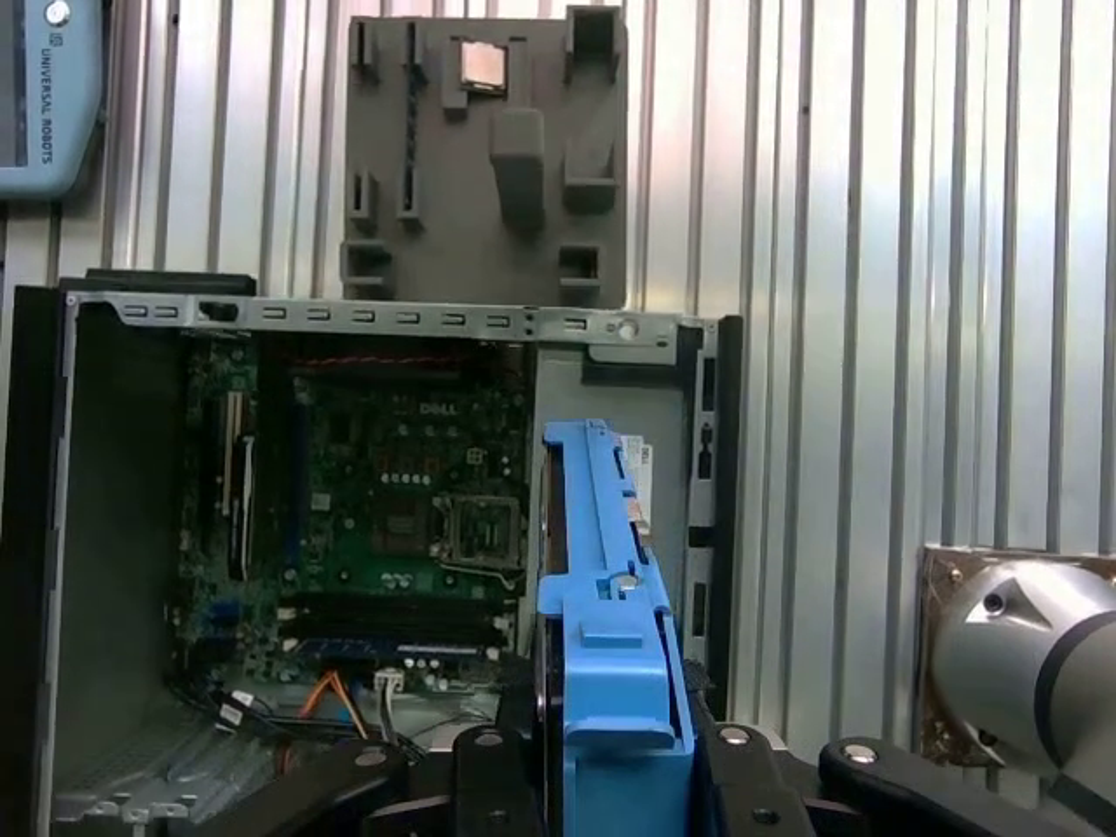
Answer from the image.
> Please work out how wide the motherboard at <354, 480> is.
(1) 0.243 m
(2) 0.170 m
(1)
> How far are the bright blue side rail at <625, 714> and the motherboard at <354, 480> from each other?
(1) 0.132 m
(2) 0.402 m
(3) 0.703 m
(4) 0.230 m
(2)
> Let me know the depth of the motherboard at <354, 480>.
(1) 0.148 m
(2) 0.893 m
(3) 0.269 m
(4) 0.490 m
(4)
